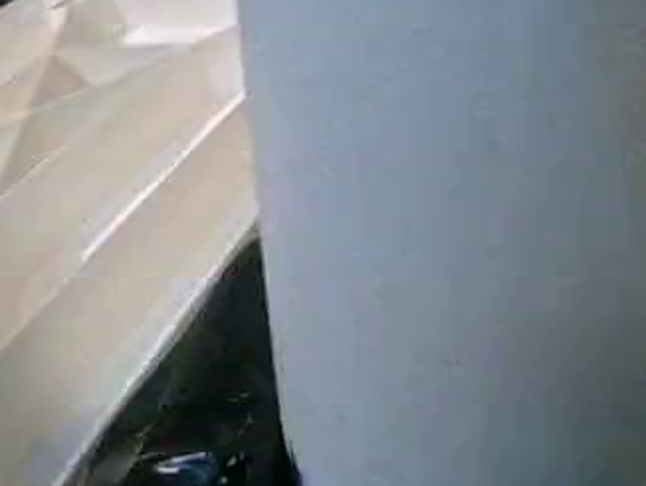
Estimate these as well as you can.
camera to the surface at <308, 338> distance pls
Answer: 64 mm
From where this photo was taken, how far away is the leg @ <571, 195>?
Answer: 46 mm
Is the camera more than 30 mm away from the surface at <496, 383>? (yes/no)
Answer: yes
The surface at <308, 338> to the leg @ <571, 195>, how far?
Answer: 26 mm
